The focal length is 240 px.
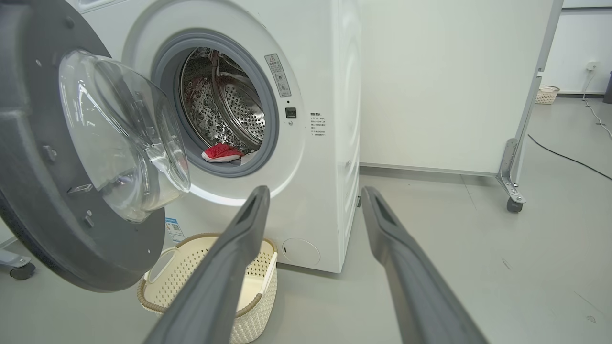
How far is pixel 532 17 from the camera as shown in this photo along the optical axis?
2.148ft

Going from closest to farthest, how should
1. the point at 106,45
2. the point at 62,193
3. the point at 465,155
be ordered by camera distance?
the point at 62,193 < the point at 106,45 < the point at 465,155

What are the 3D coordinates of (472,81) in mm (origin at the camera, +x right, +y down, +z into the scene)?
(575, -368, 788)

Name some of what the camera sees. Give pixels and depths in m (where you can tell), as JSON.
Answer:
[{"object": "grey floor", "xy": [478, 286], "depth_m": 0.579}, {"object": "small black wheel", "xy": [514, 205], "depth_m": 0.799}, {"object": "white panel", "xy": [454, 86], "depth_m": 0.810}, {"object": "dark cable", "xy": [568, 158]}]

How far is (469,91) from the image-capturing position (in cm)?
80.3

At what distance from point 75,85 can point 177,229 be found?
54.7cm

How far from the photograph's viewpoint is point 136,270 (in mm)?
321

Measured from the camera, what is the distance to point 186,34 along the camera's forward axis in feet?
1.436

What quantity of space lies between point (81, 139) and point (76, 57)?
11.6 cm

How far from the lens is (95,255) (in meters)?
0.251

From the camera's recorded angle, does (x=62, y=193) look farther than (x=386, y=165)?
No

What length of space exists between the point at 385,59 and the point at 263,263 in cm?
79.8

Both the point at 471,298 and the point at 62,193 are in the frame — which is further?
the point at 471,298

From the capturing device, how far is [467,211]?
2.769 ft

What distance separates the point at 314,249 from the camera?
1.982 ft

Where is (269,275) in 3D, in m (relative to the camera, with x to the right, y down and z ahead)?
(-0.071, 0.179, 0.485)

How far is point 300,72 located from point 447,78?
2.204 ft

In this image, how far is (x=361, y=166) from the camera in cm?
117.2
